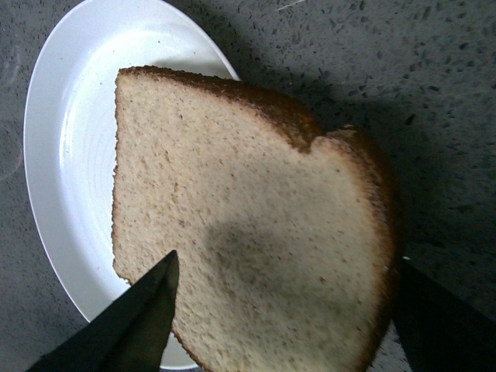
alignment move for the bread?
right: 0.0 inches and up: 0.7 inches

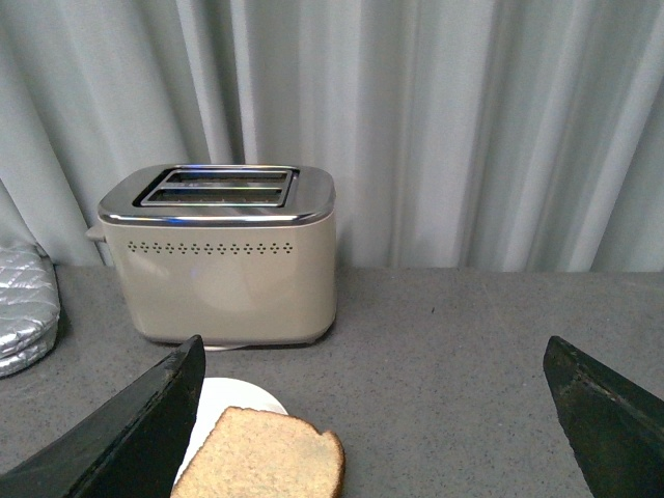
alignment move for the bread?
left: 2.9 inches and down: 10.3 inches

